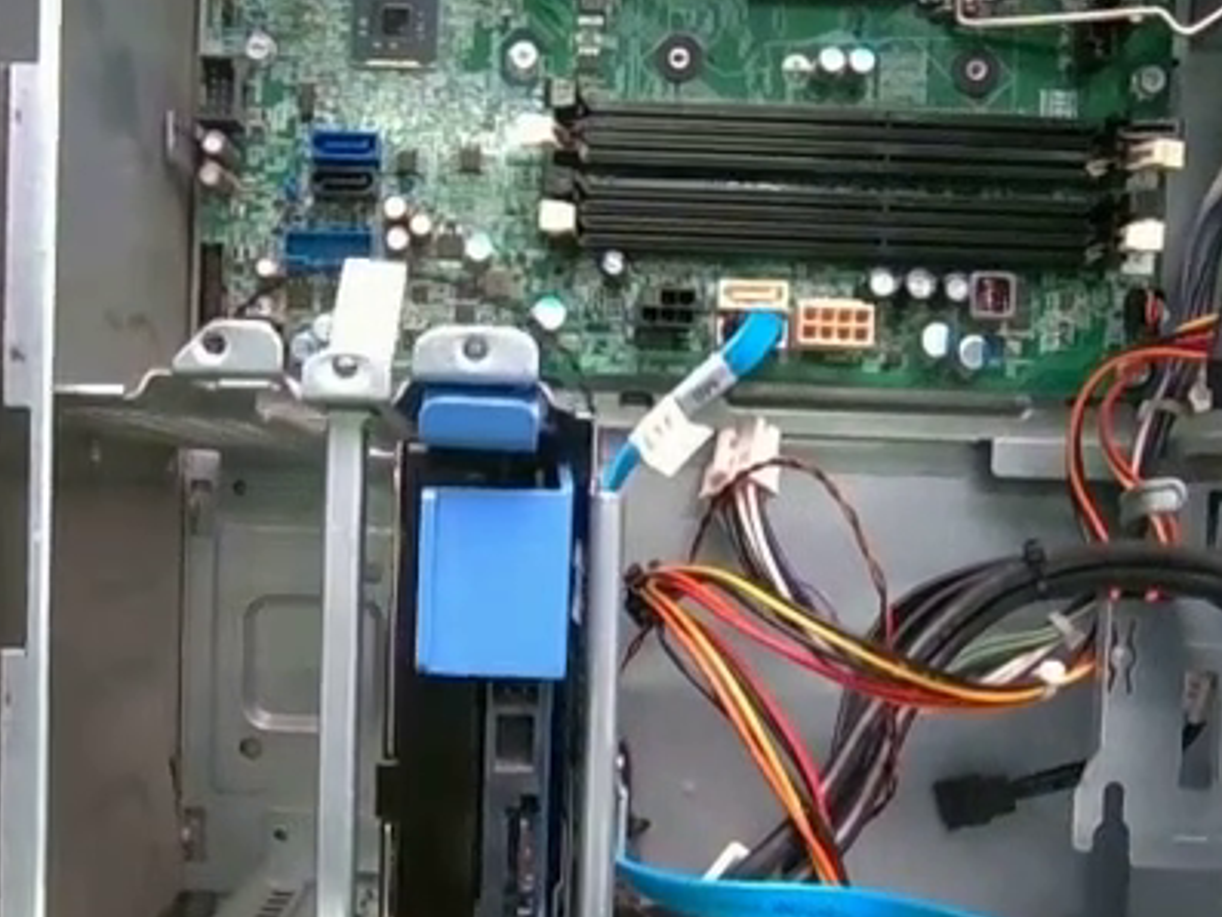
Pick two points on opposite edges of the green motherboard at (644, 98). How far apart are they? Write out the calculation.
Real size ≈ 24.2 cm
Endpoints: (204, 89), (1170, 109)
Apparent size = √((1170 - 204)² + (109 - 89)²) = 966 px
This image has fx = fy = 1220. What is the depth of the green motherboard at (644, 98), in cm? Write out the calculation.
Distance = focal length · real size / apparent size = 1220 · 24.2 / 966 = 30.6 cm
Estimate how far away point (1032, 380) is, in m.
0.308
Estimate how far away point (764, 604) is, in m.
0.253
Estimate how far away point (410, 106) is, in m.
0.305
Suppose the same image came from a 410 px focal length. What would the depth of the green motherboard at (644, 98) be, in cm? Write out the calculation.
Distance = focal length · real size / apparent size = 410 · 24.2 / 966 = 10.3 cm
